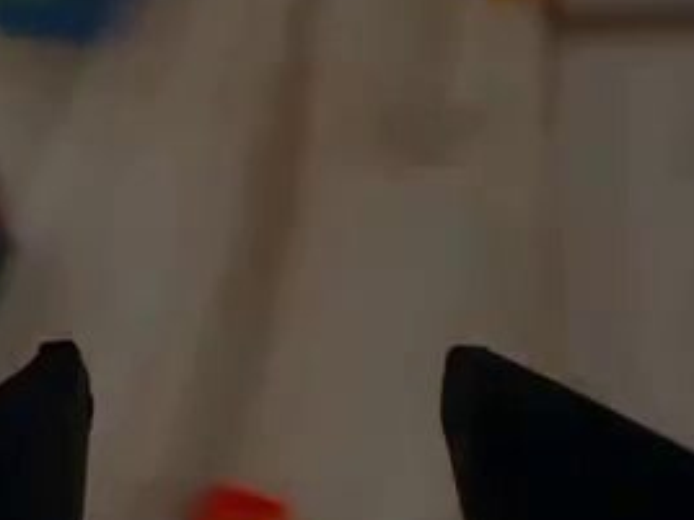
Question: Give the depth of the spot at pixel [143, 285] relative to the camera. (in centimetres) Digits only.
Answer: 38.9

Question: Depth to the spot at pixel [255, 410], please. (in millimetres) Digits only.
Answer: 357

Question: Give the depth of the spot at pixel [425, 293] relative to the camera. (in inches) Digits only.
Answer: 15.3

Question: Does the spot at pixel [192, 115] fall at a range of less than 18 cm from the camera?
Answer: No

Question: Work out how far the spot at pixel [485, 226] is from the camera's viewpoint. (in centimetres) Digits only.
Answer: 40.9

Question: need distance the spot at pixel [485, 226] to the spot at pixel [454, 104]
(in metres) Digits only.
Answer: 0.077

